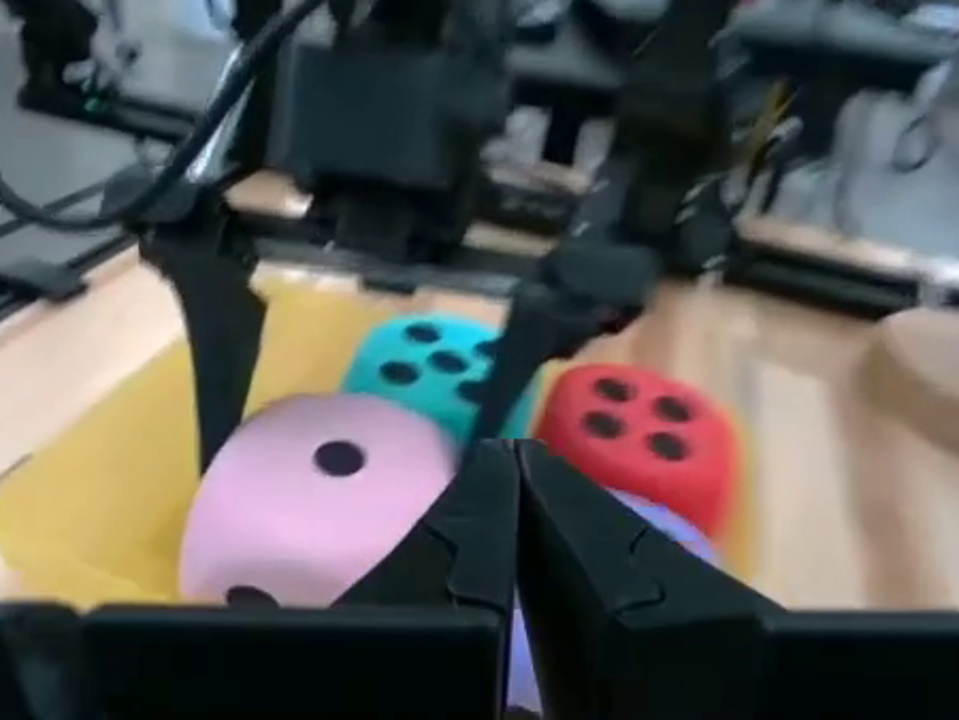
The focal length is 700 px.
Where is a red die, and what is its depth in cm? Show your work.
Location: (638, 435)
Opposite edges: (548, 388), (736, 480)
Size in the image = sqrt((736 - 548)**2 + (480 - 388)**2) = 209 px
Real size ~ 8.1 cm
Depth = focal length * real size / size in the image = 700 * 8.1 / 209 = 27.1 cm
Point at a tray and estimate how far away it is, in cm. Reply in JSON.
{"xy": [105, 493], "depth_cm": 28.1}
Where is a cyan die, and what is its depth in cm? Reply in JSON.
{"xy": [429, 363], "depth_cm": 29.5}
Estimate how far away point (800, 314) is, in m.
0.545
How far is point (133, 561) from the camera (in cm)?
29.3
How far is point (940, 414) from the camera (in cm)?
42.1
